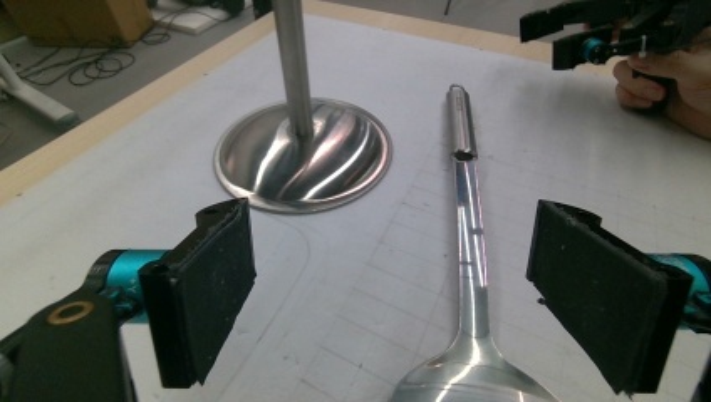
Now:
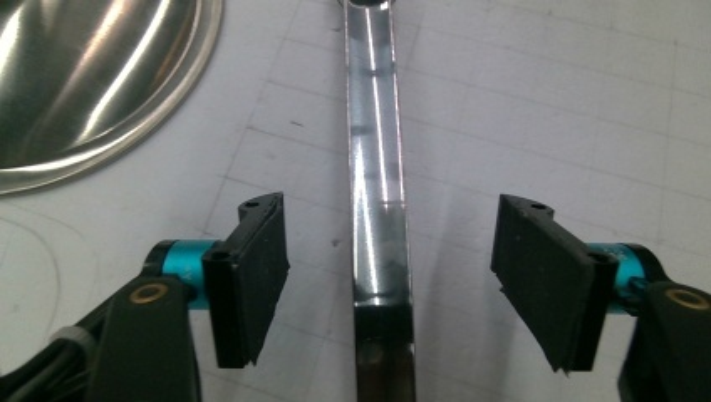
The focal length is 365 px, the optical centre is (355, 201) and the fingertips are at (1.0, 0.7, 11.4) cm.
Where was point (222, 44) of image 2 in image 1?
[389, 169]
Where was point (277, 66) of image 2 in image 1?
[416, 180]
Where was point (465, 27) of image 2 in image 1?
[509, 177]
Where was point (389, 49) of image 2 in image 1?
[474, 179]
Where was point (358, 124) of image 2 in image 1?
[461, 198]
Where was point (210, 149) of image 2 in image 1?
[383, 209]
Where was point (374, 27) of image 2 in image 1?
[467, 169]
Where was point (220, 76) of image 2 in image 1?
[387, 181]
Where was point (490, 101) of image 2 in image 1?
[523, 208]
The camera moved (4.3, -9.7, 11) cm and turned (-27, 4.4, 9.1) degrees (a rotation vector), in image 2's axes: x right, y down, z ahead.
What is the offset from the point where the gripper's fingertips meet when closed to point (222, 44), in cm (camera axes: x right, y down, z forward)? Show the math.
Same point in image 1: (389, 169)
Lens distortion: small
Without the rotation = (389, 169) rotated by (27, -4.4, -9.1) degrees = (342, -30)
Shift in x = 342 - 222 = 120 px
Pixels from centre = 342 - 355 = -13 px
Depth = (focal length * move right - pixels from centre * move ahead) / shift = (365 * 4.3 - (-13) * 11) / 120 = (1569.5 - (-143)) / 120 = 1712.5 / 120 = 14.3 cm
Right of the camera = (x - centre x) * depth / focal length = (222 - 355) * 14.3 / 365 = -5.2 cm
Down from the camera = (y - centre y) * depth / focal length = (44 - 201) * 14.3 / 365 = -6.2 cm
From the fingertips = (right, down, depth) - fingertips = (-5.2, -6.2, 14.3) - (1.0, 0.7, 11.4) = (-6.2, -6.9, 2.9) cm
Between the fingers? no
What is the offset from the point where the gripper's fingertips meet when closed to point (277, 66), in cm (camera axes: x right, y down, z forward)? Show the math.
Same point in image 1: (416, 180)
Lens distortion: small
Without the rotation = (416, 180) rotated by (27, -4.4, -9.1) degrees = (375, -20)
Shift in x = 375 - 277 = 98 px
Pixels from centre = 375 - 355 = 20 px
Depth = (focal length * move right - pixels from centre * move ahead) / shift = (365 * 4.3 - 20 * 11) / 98 = (1569.5 - 220) / 98 = 1349.5 / 98 = 13.8 cm
Right of the camera = (x - centre x) * depth / focal length = (277 - 355) * 13.8 / 365 = -2.9 cm
Down from the camera = (y - centre y) * depth / focal length = (66 - 201) * 13.8 / 365 = -5.1 cm
From the fingertips = (right, down, depth) - fingertips = (-2.9, -5.1, 13.8) - (1.0, 0.7, 11.4) = (-3.9, -5.8, 2.4) cm
Between the fingers? no
